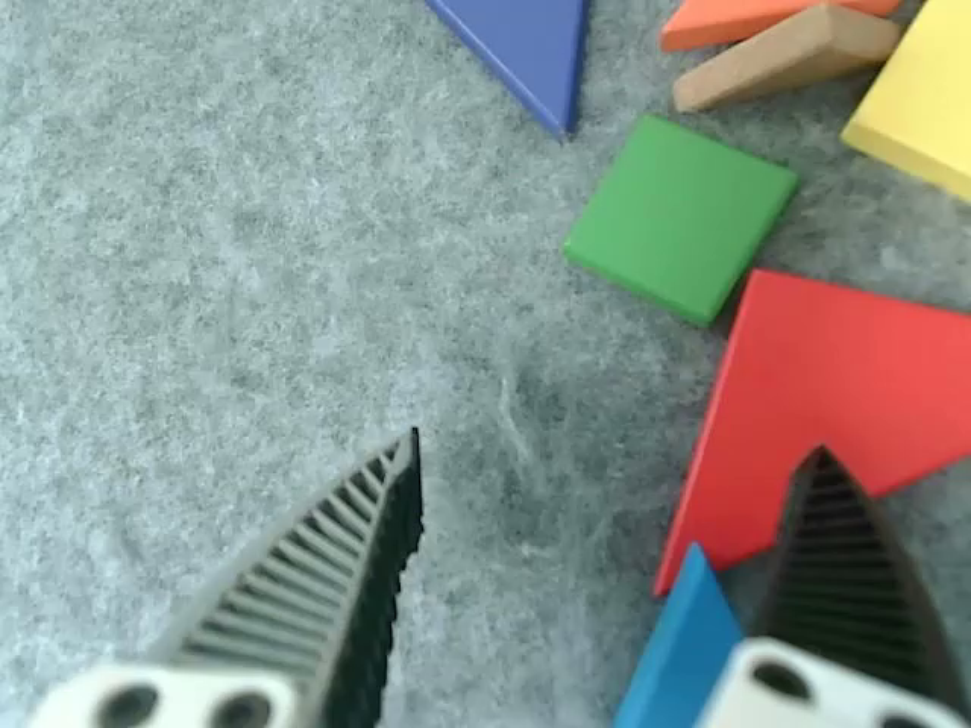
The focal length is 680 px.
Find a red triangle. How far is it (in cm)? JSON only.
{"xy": [851, 370], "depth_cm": 12.8}
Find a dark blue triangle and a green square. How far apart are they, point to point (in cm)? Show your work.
Dark blue triangle: pixel (527, 38), depth ≈ 15.7 cm
Green square: pixel (678, 216), depth ≈ 14.1 cm
Difference in the image plane ≈ 5.3 cm
Depth difference = 15.7 - 14.1 = 1.6 cm
Distance = √(difference in the image plane² + depth difference²) = √(5.3² + 1.6²) = 5.5 cm
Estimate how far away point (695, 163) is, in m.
0.142
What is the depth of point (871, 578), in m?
0.078
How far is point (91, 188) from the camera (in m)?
0.194
